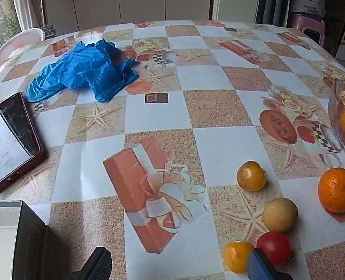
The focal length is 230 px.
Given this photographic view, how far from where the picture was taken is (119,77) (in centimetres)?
27.0

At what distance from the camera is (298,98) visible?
26.8cm

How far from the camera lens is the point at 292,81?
0.299m

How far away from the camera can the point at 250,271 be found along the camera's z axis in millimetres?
96

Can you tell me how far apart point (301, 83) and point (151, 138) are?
248 millimetres

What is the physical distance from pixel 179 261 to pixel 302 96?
0.265 m

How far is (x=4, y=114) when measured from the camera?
0.788 ft

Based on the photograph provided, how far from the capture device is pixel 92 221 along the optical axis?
0.150m

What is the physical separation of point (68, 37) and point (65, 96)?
0.872 ft

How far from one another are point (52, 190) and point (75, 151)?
0.044 m

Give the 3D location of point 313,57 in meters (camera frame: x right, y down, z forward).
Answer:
(0.283, -0.189, 0.380)

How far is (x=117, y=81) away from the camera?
26.8 cm

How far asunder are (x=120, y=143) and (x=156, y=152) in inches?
1.42

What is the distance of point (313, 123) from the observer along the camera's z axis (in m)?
0.234

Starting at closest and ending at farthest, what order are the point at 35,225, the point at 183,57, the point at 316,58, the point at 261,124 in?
1. the point at 35,225
2. the point at 261,124
3. the point at 183,57
4. the point at 316,58

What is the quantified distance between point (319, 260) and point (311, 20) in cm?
170.1

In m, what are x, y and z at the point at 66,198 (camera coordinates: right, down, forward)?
(-0.087, 0.043, 0.164)

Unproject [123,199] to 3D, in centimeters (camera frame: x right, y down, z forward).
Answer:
(-3.7, 4.4, 16.3)

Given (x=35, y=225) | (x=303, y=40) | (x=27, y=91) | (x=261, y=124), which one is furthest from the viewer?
(x=303, y=40)

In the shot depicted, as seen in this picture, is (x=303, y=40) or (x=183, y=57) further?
(x=303, y=40)

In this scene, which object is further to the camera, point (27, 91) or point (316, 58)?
point (316, 58)

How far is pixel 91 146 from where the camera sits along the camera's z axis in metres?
0.203

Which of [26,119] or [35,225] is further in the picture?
[26,119]
